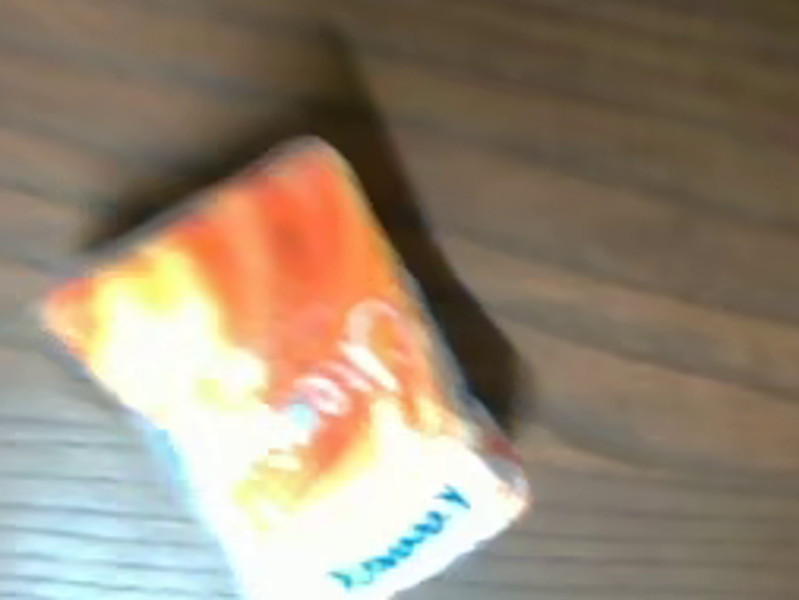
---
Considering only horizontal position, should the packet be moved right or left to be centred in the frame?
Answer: right
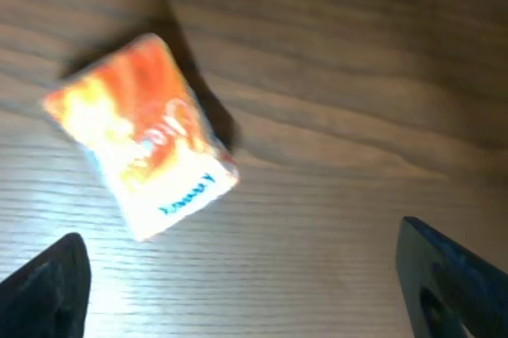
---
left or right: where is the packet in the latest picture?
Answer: left
